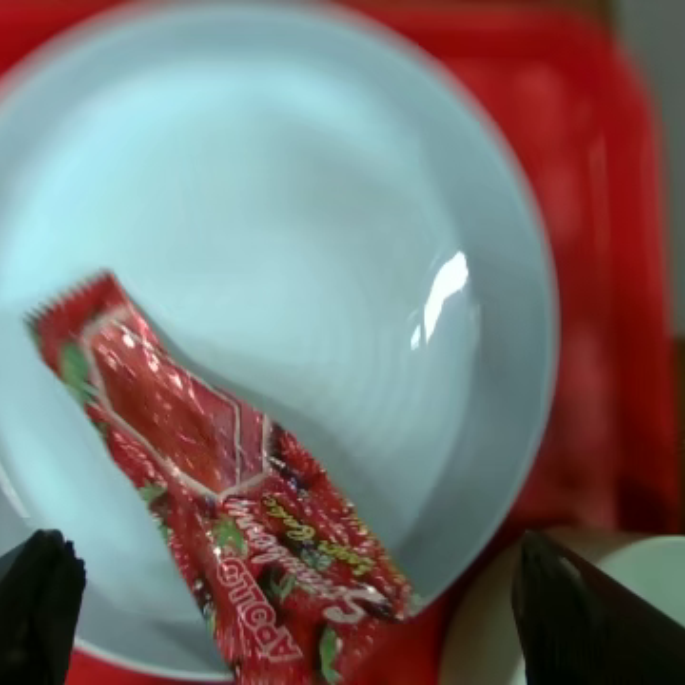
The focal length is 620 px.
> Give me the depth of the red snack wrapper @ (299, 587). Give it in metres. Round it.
0.17 meters
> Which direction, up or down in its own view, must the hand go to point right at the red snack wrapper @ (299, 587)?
Down
